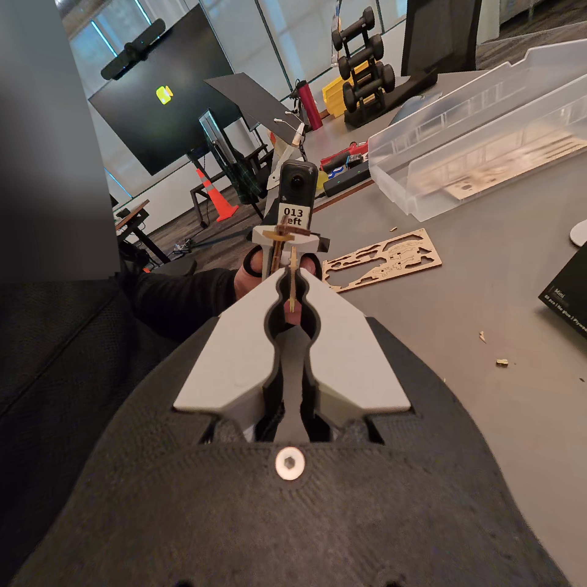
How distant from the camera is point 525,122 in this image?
0.302m

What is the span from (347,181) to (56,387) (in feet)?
2.031

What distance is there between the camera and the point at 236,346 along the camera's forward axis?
0.266ft

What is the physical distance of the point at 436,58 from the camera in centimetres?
119.0

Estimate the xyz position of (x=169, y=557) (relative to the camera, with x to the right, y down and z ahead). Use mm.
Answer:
(-19, 41, 38)

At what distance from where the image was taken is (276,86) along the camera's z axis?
158.10 inches

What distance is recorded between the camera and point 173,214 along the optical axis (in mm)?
4800

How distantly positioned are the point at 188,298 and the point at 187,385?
11.76 inches

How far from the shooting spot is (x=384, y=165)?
0.513m

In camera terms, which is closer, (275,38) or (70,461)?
(70,461)

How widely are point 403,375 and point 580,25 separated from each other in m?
4.326

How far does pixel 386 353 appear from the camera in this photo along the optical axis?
0.079 m

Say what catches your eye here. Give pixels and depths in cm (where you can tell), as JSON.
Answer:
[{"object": "clear plastic tray", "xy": [476, 152]}, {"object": "grey table", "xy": [444, 317], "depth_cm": 26.3}, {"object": "cut plywood sheet", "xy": [381, 259], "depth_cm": 37.6}]

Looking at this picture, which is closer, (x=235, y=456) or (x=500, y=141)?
(x=235, y=456)

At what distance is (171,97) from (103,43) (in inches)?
79.71

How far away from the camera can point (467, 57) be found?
1.054 m

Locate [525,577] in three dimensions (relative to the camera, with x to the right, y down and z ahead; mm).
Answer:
(35, 43, 37)

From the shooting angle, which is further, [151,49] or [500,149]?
[151,49]
